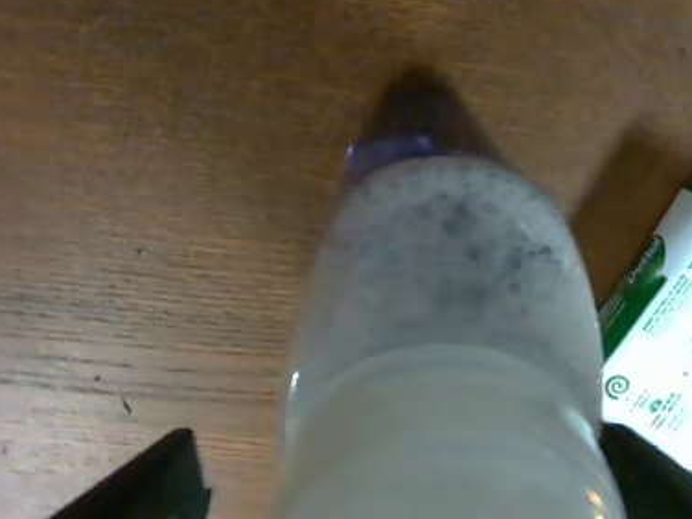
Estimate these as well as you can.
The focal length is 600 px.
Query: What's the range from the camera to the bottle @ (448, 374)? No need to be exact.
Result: 8 cm
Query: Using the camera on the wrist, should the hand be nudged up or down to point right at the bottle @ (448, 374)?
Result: Up
